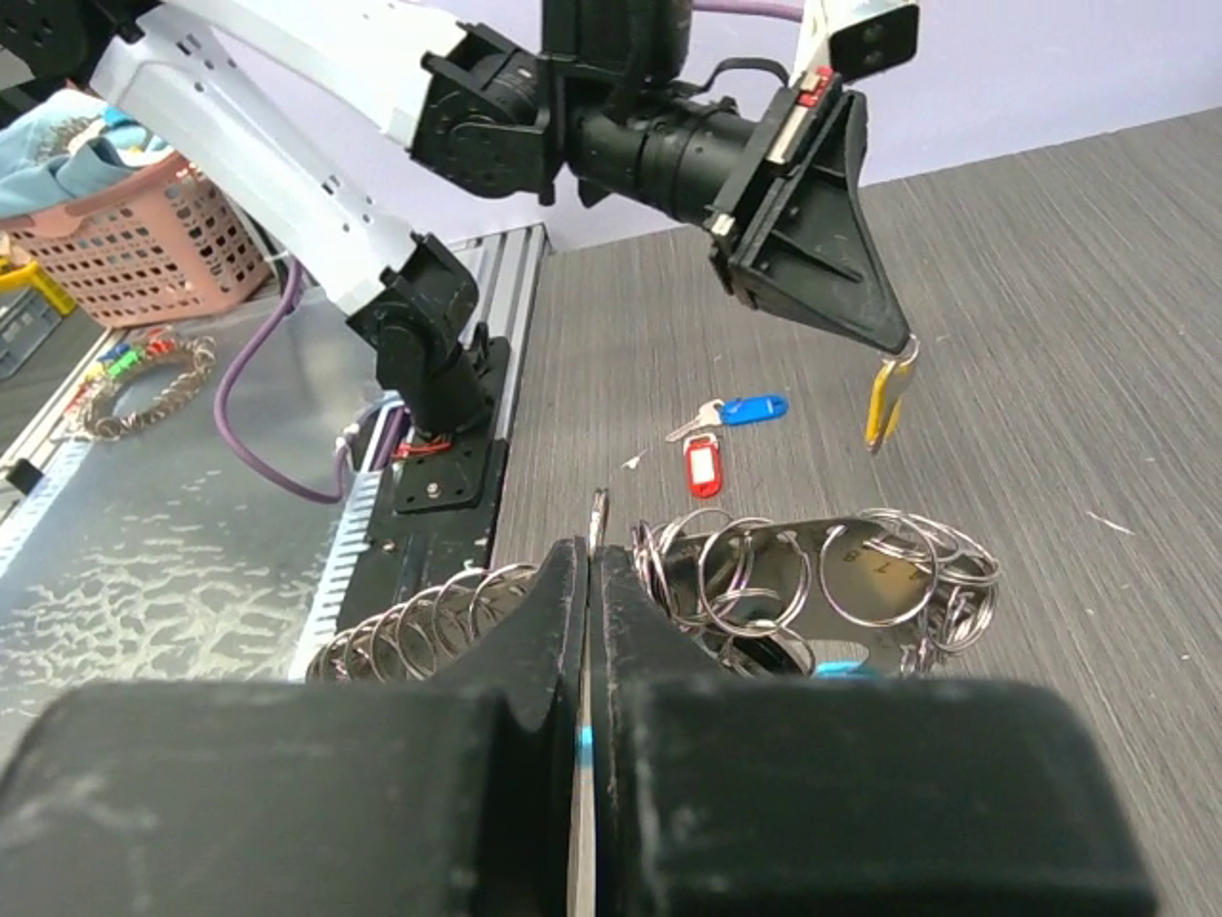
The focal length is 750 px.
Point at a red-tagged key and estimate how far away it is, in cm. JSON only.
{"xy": [701, 453], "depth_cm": 52.5}
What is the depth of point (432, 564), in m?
0.526
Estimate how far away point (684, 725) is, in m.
0.034
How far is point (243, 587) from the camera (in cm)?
55.9
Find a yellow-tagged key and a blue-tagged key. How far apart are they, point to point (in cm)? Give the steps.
Yellow-tagged key: at (892, 381), depth ≈ 35.8 cm
Blue-tagged key: at (739, 411), depth ≈ 54.8 cm
Gap across the image ≈ 3.8 cm
Depth gap = 54.8 − 35.8 = 19.0 cm
Total distance = √(gap across the image² + depth gap²) = √(3.8² + 19.0²) = 19.4 cm
